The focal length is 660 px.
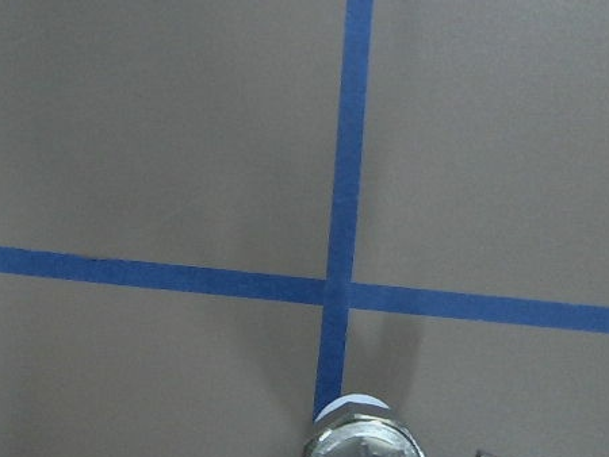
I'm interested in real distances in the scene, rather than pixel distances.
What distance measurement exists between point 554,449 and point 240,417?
122mm

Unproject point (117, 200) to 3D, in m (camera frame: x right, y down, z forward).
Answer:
(-0.072, -0.011, 0.268)

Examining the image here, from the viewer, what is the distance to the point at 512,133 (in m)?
0.246

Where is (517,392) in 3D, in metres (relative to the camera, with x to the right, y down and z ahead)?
(0.082, 0.064, 0.249)

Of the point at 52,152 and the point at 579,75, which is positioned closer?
the point at 579,75

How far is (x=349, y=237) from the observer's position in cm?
25.6

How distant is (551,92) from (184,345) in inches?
6.78

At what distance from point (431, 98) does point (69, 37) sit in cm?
14.2

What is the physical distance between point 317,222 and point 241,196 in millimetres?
31

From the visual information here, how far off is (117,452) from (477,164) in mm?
179

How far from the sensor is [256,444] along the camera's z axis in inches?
10.35

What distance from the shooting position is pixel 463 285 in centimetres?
25.1

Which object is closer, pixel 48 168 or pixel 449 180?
pixel 449 180

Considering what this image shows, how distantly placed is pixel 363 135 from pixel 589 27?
0.317ft

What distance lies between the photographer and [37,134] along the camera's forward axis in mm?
271

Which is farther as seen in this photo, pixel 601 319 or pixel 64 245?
pixel 64 245

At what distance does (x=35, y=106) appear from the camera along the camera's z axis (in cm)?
27.1

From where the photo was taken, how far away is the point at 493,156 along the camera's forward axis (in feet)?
0.812

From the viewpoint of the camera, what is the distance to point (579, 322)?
0.245 meters

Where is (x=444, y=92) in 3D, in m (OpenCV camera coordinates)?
(0.054, -0.052, 0.250)

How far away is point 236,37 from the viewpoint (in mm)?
260
